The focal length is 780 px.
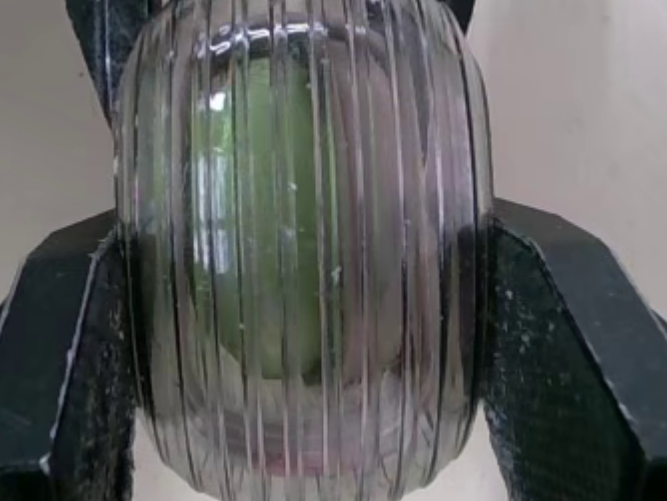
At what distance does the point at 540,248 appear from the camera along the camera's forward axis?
7.9 cm

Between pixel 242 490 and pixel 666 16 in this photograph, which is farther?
pixel 666 16

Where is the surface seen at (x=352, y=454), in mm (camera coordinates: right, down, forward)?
(2, 22, 87)

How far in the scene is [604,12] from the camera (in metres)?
0.228

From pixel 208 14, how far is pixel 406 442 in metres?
0.053

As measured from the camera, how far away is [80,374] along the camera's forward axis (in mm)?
68

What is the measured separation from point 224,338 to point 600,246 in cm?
3.8

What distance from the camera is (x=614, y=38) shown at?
0.745 feet

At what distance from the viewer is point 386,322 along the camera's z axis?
0.083 meters

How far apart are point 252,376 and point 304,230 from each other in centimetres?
1.6

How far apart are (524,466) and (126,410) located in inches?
1.65

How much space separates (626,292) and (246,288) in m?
0.035

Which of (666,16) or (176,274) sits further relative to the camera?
(666,16)

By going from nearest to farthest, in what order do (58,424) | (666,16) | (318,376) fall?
(58,424), (318,376), (666,16)

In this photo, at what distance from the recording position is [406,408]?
0.087 metres

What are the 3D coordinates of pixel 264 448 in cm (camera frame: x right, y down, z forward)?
(-0.8, 2.1, 8.6)

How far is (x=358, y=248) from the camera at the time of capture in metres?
0.081

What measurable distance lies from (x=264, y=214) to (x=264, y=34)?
0.020 metres

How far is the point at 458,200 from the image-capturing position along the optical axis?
8.5 centimetres

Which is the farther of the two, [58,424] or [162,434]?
[162,434]

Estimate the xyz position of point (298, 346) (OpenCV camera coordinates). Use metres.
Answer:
(-0.004, 0.010, 0.082)

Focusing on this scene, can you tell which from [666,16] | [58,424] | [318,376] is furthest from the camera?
[666,16]

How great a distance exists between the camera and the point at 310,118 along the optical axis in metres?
0.080
